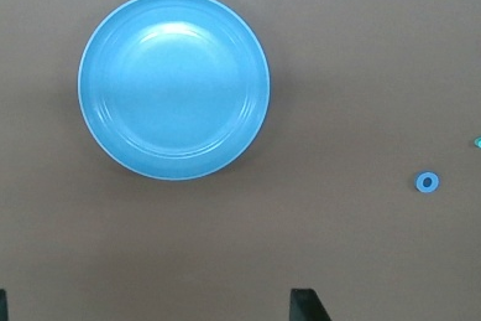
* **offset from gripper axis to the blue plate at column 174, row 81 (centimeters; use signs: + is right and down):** (0.4, -7.1)
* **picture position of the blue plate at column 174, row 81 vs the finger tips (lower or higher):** higher
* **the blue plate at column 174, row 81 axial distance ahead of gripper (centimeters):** 35.6
